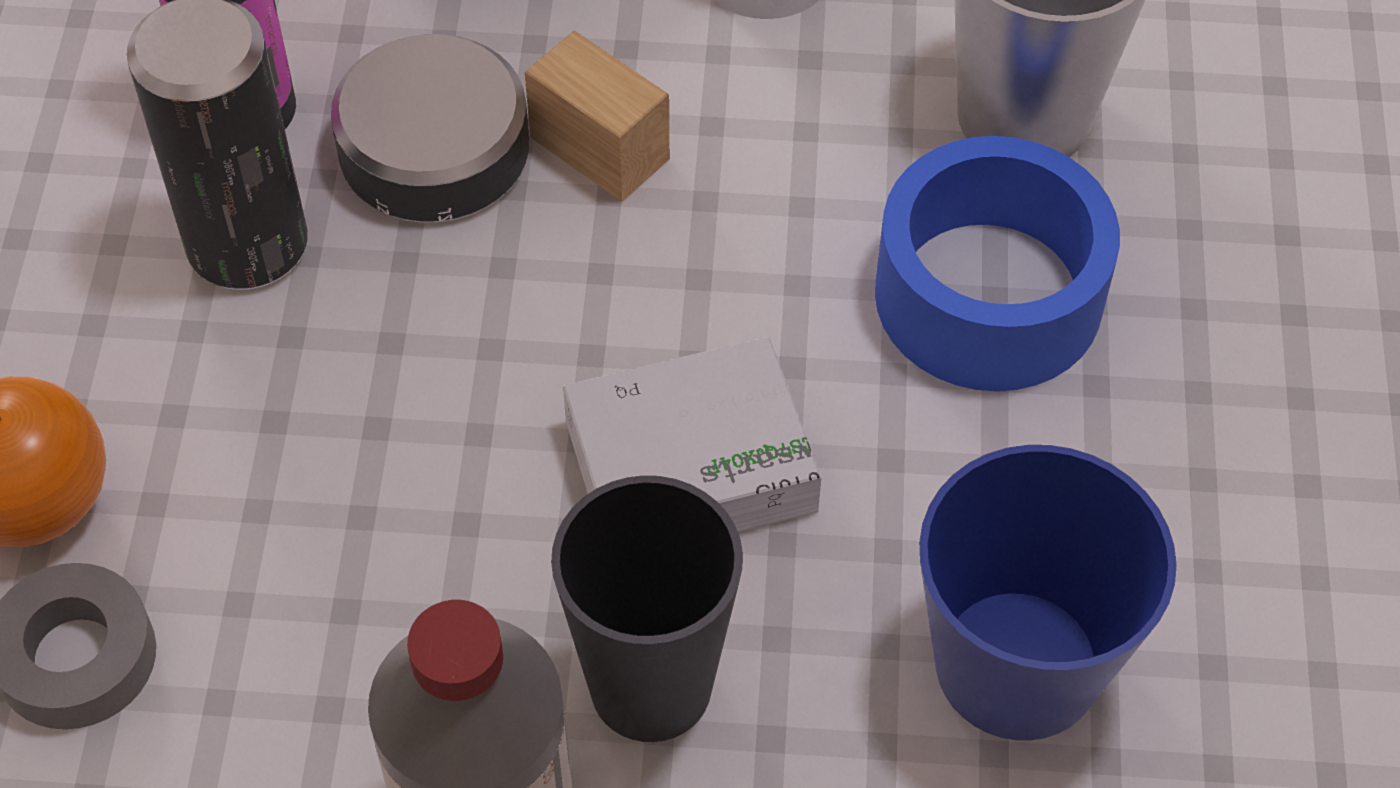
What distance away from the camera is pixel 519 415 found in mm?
974

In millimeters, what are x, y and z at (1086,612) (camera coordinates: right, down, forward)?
(150, 85, 910)

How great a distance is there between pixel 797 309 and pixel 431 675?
0.314m

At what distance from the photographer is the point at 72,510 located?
912 mm

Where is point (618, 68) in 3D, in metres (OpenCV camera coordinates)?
(-0.035, -0.141, 1.015)

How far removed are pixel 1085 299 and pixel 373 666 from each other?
1.049 feet

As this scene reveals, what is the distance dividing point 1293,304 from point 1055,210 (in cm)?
11.1

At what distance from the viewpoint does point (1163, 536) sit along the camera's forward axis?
0.842 meters

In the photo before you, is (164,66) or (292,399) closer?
(164,66)

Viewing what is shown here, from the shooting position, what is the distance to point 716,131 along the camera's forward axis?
1.056 m

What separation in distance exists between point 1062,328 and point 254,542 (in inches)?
13.30

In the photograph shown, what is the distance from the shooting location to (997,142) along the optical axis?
992mm

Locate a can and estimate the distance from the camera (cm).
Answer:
[219, 140], 91.9 cm

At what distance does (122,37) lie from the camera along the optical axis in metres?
1.084

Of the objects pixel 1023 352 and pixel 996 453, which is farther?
pixel 1023 352

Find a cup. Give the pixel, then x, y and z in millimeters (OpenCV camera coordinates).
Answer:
[1040,585], at (134, 75, 919)

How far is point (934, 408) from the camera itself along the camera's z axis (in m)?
0.977

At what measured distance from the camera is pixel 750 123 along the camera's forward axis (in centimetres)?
105.8

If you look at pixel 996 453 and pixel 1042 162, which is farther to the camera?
pixel 1042 162
